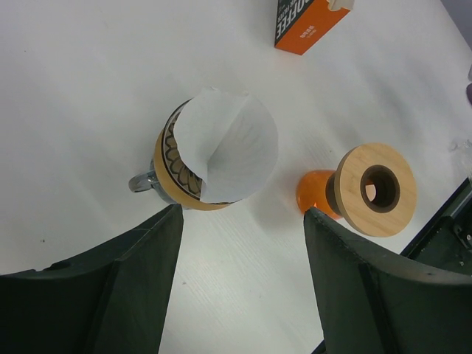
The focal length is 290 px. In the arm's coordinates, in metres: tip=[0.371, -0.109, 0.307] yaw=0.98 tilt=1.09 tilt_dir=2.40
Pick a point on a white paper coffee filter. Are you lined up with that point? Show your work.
White paper coffee filter: pixel (225, 132)
Going straight down, the gripper lands at: (188, 227)
Gap right in the picture ≈ 0.023 m
Gap up in the picture ≈ 0.100 m
Picture right, in the arm's axes = (cos(yaw), sin(yaw)) = (cos(0.98), sin(0.98)) = (0.557, 0.830)
Picture up, in the arm's axes = (-sin(yaw), cos(yaw)) = (-0.830, 0.557)
Move = gap right × picture right + gap up × picture up = 0.023 × (0.557, 0.830) + 0.100 × (-0.830, 0.557) = (-0.070, 0.075) m
Goal = tip + move = (0.371, -0.109) + (-0.070, 0.075) = (0.301, -0.034) m
Length of the move = √((-0.070)² + 0.075²) = 0.103 m
Lined up (within 0.02 m)? 0.103 ≥ 0.02, so no
